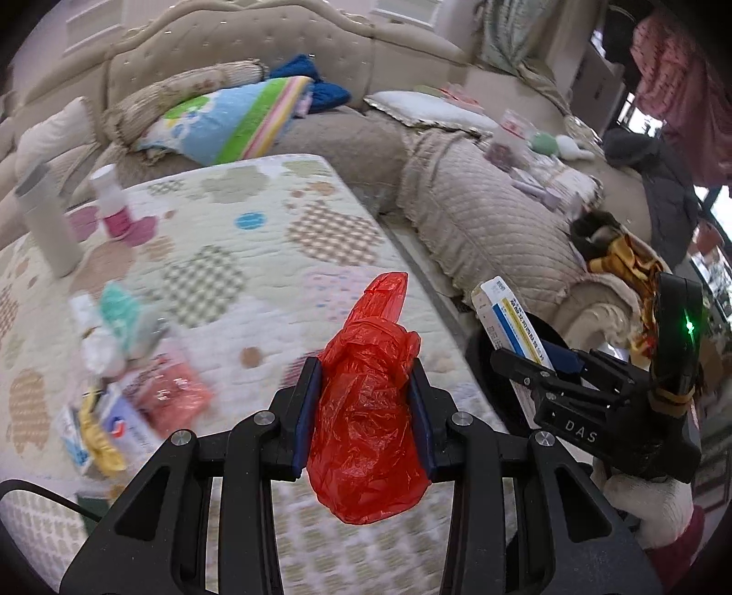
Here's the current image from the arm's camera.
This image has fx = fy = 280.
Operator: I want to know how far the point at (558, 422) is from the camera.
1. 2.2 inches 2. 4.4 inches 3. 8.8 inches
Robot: 2.
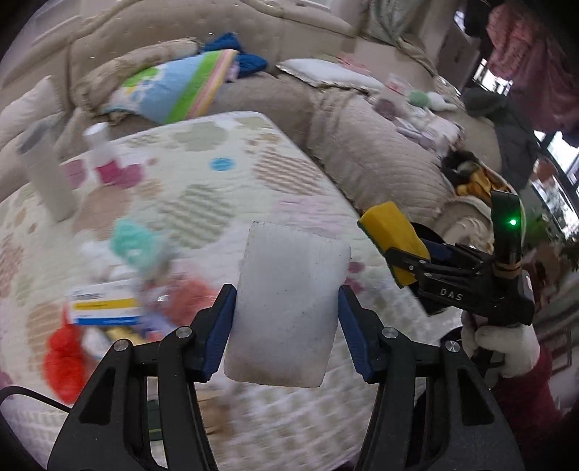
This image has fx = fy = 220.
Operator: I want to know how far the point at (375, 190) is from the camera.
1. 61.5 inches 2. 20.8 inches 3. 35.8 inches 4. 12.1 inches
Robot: 3.
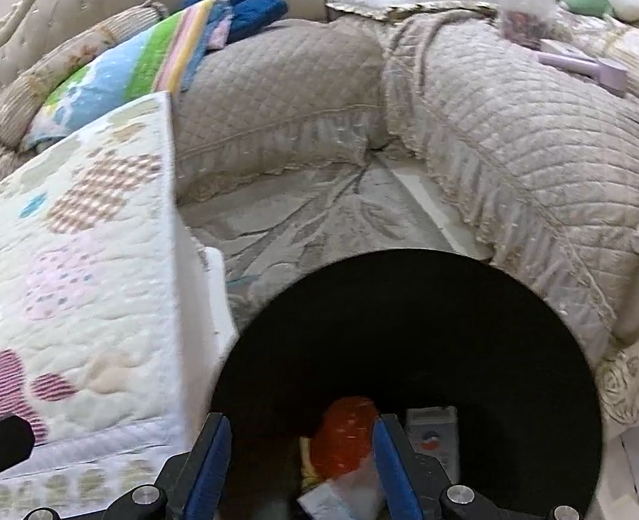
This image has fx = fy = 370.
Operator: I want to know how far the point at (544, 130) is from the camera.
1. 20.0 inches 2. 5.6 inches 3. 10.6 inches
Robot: 1.
